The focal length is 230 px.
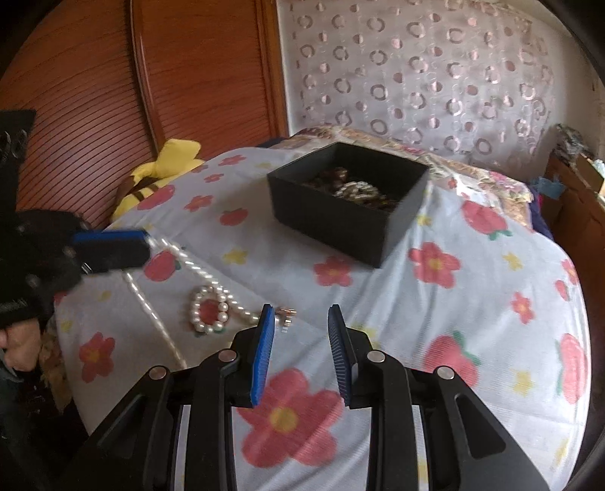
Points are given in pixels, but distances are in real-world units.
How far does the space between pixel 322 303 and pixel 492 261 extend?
18.9cm

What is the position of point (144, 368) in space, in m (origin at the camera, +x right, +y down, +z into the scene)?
(-0.123, 0.089, 0.136)

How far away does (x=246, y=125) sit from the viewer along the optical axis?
1042 millimetres

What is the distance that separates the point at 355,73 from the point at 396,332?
208.9 centimetres

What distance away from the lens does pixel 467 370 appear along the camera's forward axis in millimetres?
119

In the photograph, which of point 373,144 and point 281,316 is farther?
point 373,144

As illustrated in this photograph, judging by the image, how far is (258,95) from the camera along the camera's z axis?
1014mm

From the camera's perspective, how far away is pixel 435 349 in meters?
0.136

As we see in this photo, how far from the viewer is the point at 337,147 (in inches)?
10.92

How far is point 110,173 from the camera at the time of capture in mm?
573

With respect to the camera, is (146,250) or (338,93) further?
(338,93)

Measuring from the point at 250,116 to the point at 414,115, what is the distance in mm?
1335

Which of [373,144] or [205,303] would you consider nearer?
[205,303]

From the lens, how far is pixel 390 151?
3.553 ft

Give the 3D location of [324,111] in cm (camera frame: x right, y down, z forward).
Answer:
(22.1, -133.4, 186.0)

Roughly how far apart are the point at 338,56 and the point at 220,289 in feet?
7.006

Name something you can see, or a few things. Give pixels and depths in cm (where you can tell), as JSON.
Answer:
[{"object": "pearl necklace", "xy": [209, 313]}, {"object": "yellow plush toy", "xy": [163, 170], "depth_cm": 57.8}, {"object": "black box", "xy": [336, 223], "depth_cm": 19.1}, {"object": "wooden panel", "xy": [94, 94]}, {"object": "bedspread", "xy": [472, 302], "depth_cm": 15.7}]

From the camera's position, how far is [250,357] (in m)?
0.079
